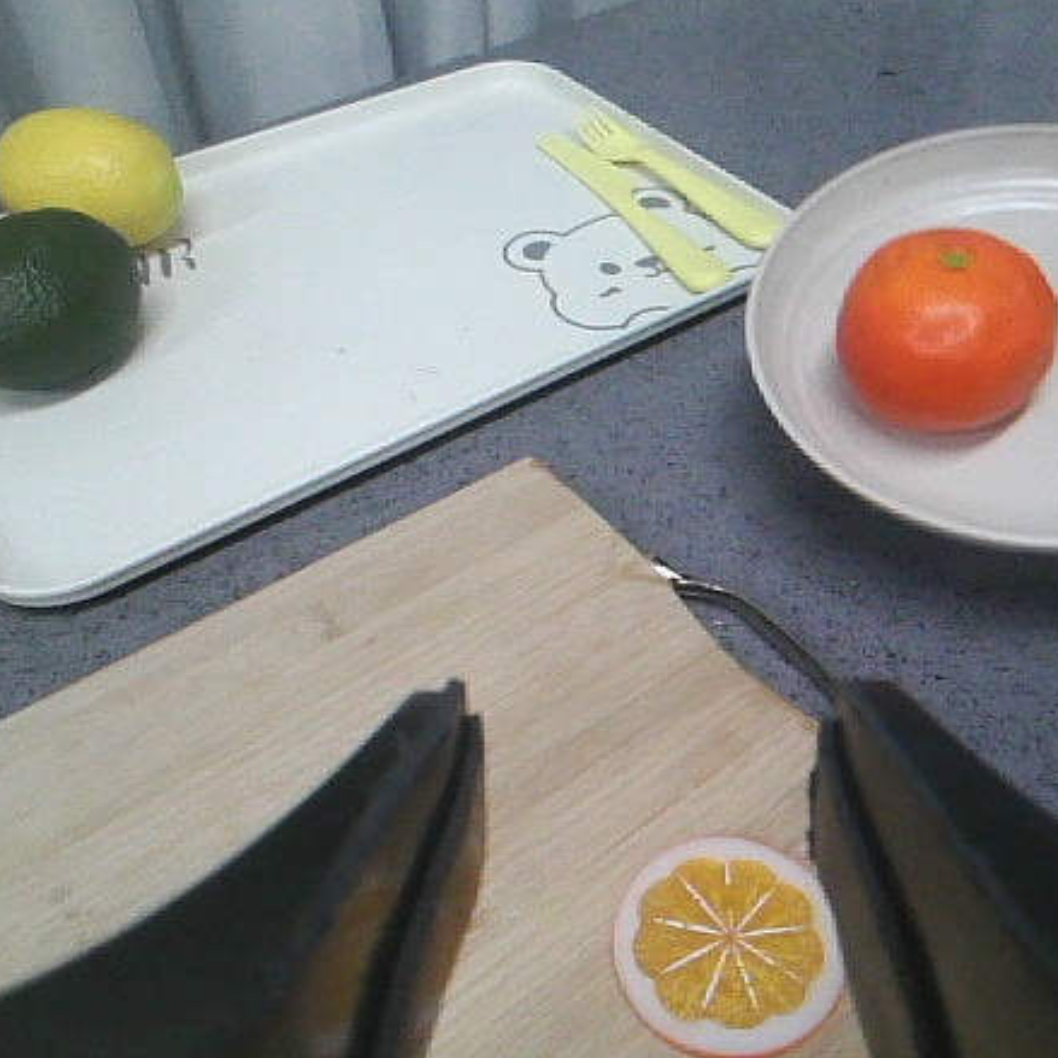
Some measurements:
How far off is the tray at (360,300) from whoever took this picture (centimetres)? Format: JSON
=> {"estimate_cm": 53.6}
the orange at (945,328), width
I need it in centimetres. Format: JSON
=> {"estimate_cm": 7.4}
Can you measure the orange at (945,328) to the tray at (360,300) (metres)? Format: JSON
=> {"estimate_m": 0.271}
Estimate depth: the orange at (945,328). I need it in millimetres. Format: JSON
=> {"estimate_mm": 396}
